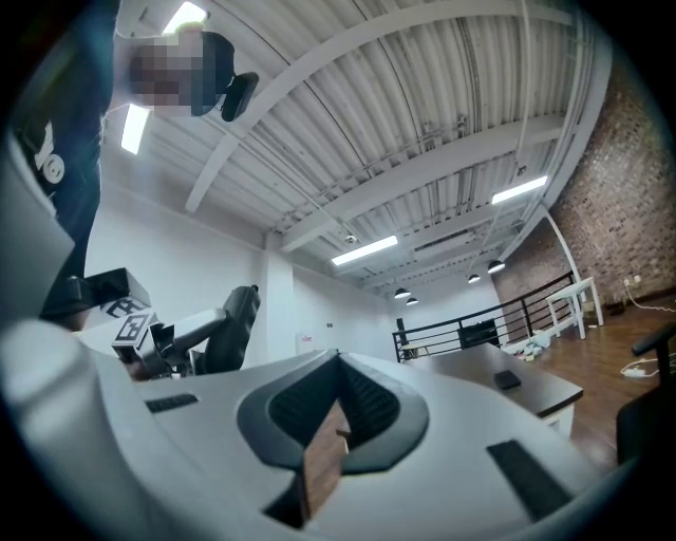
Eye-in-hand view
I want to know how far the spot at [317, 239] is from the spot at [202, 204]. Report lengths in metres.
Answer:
About 2.228m
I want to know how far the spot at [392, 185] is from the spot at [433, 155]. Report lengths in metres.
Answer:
About 0.721m
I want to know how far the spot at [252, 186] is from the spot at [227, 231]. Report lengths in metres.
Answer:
About 0.850m
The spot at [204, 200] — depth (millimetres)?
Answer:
About 1923mm
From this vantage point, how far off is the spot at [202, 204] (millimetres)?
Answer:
About 1894mm
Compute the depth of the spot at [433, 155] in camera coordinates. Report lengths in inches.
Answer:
About 64.6in
